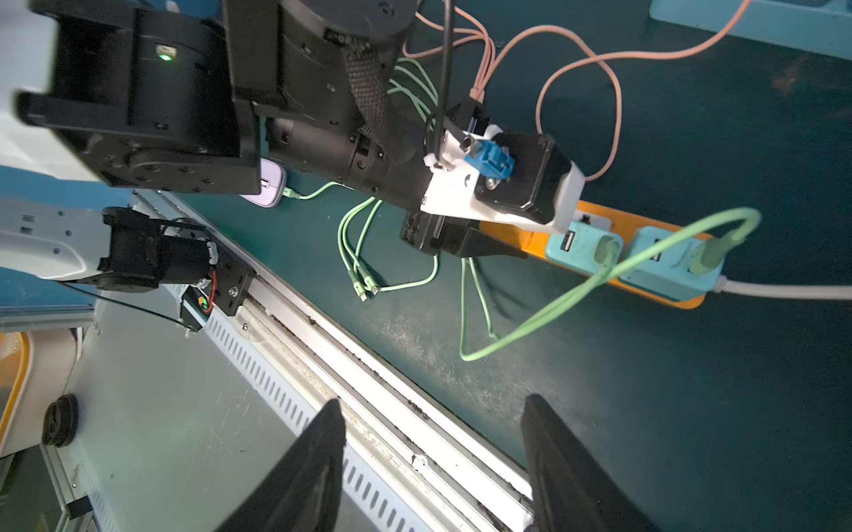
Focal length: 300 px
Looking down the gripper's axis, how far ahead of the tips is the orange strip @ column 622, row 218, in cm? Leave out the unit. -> 14.0
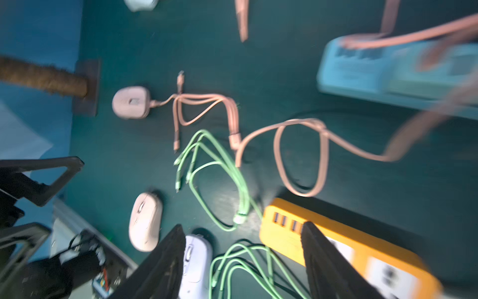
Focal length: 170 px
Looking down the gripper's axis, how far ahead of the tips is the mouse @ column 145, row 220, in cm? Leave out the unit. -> 15.7
